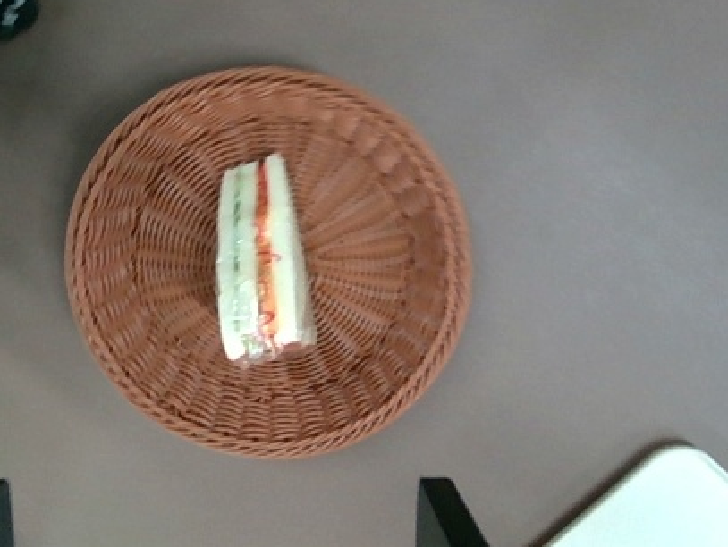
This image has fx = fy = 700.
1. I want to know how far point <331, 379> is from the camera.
I'd estimate 568 millimeters.
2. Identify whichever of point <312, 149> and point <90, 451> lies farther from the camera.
Point <90, 451>, by depth.
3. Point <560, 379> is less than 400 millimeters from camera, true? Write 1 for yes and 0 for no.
0
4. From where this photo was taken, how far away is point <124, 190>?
503 millimeters or so.
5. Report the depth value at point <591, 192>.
Somewhere near 549 millimeters.
